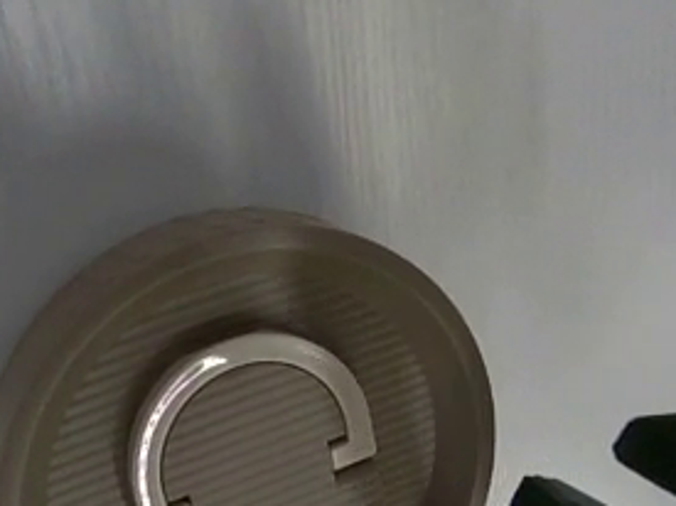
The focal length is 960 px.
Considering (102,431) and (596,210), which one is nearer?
(102,431)

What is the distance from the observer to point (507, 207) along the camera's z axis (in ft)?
1.01

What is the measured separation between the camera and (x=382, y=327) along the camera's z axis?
21.1 cm

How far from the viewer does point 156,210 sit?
9.67 inches

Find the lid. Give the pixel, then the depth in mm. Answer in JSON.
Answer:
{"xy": [229, 492], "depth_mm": 198}

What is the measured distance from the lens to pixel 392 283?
20.9 cm

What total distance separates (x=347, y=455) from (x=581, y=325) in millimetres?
160

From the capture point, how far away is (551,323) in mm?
337

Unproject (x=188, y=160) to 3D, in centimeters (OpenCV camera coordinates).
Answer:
(-3.8, -2.3, 24.6)

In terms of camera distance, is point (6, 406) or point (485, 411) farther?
point (485, 411)

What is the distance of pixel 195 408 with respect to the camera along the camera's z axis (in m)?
0.19

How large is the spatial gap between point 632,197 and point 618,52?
0.169 ft

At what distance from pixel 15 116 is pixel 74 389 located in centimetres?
7.4

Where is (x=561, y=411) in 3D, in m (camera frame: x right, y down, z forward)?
(0.082, 0.059, 0.355)

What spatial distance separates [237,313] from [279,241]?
0.054 ft

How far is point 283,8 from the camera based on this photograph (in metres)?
0.25

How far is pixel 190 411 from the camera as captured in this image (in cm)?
19.1

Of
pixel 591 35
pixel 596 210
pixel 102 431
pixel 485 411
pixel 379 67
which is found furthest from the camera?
pixel 596 210
